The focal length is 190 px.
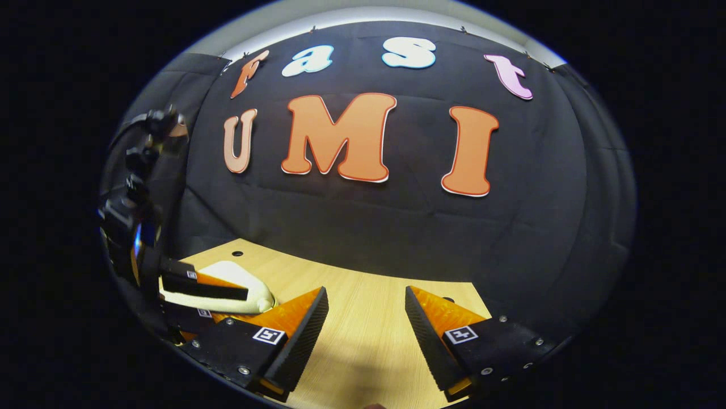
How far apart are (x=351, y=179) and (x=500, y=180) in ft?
1.43

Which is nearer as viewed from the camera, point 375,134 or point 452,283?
point 375,134

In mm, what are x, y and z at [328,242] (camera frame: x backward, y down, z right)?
(-627, 78, -110)

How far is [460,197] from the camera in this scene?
1.518 ft

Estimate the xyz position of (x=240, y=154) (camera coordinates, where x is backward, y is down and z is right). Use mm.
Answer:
(-575, -302, -468)

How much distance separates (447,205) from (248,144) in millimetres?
724

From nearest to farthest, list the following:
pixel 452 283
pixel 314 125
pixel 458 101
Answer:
pixel 458 101 → pixel 314 125 → pixel 452 283

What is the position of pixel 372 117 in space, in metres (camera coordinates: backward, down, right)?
(-0.430, -0.321, 0.032)

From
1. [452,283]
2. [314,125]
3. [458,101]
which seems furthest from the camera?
[452,283]

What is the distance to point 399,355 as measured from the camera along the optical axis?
0.996ft

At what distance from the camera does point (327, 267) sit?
673 millimetres

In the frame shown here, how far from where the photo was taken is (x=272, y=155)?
0.55 meters

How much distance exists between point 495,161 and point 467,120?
0.15 metres

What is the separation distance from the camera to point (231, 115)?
0.52 meters

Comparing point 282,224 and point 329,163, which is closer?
point 329,163

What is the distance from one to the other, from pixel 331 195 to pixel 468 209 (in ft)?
1.33

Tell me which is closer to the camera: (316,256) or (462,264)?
(462,264)

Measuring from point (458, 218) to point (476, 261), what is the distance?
194 millimetres

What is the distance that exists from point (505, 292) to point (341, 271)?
682mm

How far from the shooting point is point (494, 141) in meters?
0.37

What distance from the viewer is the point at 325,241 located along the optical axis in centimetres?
62.6

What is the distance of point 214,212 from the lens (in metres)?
0.66

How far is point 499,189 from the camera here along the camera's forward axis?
421mm
